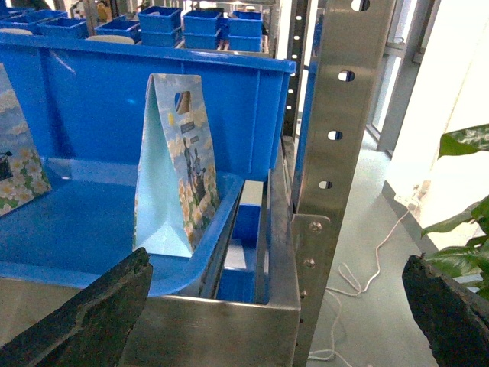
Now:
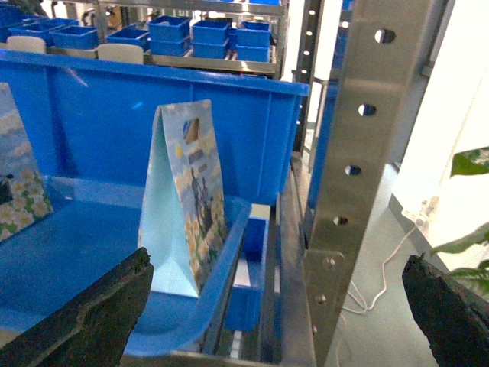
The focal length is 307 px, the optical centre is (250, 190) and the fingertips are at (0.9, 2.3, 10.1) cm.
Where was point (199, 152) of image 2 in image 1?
[190, 123]
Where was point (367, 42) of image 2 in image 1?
[344, 9]
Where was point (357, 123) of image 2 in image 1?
[336, 89]
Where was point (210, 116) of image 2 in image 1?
[201, 91]
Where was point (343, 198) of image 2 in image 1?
[327, 162]
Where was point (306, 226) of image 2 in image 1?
[294, 194]
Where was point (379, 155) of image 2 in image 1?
[358, 120]
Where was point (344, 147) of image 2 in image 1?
[326, 112]
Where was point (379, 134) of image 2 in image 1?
[358, 100]
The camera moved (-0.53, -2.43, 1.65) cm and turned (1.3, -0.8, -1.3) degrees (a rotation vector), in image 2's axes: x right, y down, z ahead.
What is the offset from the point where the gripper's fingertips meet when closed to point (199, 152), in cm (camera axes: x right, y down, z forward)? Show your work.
In image 1: (190, 123)
Lens distortion: small
With the camera's turn undone = (190, 123) rotated by (-1.3, 0.8, 1.3) degrees = (196, 129)
Shift in y = 129 - 152 = -23 px
Pixels from centre = 129 - 190 = -61 px
Depth = (focal length * move down - pixels from centre * move ahead) / shift = (307 * (-2.43) - (-61) * 1.65) / (-23) = (-746.01 - (-100.65)) / (-23) = -645.36 / (-23) = 28.1 cm
Right of the camera = (x - centre x) * depth / focal length = (199 - 250) * 28.1 / 307 = -4.7 cm
Down from the camera = (y - centre y) * depth / focal length = (152 - 190) * 28.1 / 307 = -3.5 cm
Offset = (right, down, depth) - fingertips = (-4.7, -3.5, 28.1) - (0.9, 2.3, 10.1) = (-5.6, -5.8, 18.0) cm
Between the fingers? no
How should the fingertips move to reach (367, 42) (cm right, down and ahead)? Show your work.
In image 1: (344, 9)
Lens distortion: small
With the camera's turn undone = (344, 9) rotated by (-1.3, 0.8, 1.3) degrees = (351, 20)
Shift in y = 20 - 42 = -22 px
Pixels from centre = 20 - 190 = -170 px
Depth = (focal length * move down - pixels from centre * move ahead) / shift = (307 * (-2.43) - (-170) * 1.65) / (-22) = (-746.01 - (-280.5)) / (-22) = -465.51 / (-22) = 21.2 cm
Right of the camera = (x - centre x) * depth / focal length = (367 - 250) * 21.2 / 307 = 8.1 cm
Down from the camera = (y - centre y) * depth / focal length = (42 - 190) * 21.2 / 307 = -10.2 cm
Offset = (right, down, depth) - fingertips = (8.1, -10.2, 21.2) - (0.9, 2.3, 10.1) = (7.2, -12.5, 11.1) cm
Between the fingers? no
